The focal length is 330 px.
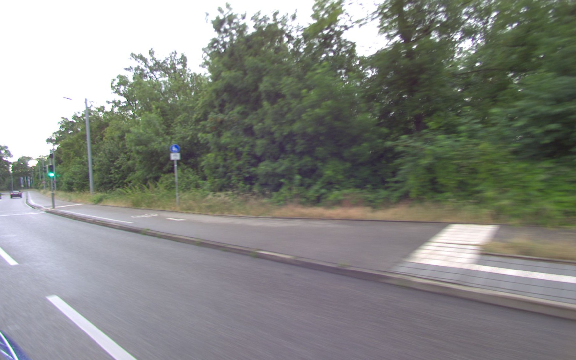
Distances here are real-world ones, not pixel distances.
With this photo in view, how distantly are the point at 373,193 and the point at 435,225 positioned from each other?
408 cm

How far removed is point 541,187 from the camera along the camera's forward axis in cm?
816

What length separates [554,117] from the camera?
906 cm

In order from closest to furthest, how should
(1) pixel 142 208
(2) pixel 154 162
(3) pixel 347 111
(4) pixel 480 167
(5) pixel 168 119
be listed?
(4) pixel 480 167 → (3) pixel 347 111 → (1) pixel 142 208 → (2) pixel 154 162 → (5) pixel 168 119

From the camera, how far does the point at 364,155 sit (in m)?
12.7

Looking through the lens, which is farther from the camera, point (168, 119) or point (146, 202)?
point (168, 119)

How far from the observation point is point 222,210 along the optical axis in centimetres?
1287

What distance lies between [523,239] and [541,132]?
453 cm

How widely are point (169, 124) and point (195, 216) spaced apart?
55.2 feet

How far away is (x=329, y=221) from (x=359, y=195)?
2.58m

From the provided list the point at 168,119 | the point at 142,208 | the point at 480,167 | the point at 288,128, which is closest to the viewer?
the point at 480,167

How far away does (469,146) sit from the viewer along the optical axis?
32.3 ft

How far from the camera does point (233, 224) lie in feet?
33.7

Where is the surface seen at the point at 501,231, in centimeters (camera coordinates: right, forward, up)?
(444, 712, -104)

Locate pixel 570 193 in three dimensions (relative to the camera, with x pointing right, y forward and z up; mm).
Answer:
(6365, 7803, -298)

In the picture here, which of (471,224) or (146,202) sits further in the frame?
(146,202)

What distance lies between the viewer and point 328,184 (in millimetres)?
12812

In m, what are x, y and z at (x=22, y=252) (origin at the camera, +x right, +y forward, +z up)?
(-6.33, 7.55, -1.67)

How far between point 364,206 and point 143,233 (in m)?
7.25

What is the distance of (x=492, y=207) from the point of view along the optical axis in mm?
8736

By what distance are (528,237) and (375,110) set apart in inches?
395

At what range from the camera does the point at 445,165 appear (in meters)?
9.87

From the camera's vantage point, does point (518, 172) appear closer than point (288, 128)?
Yes
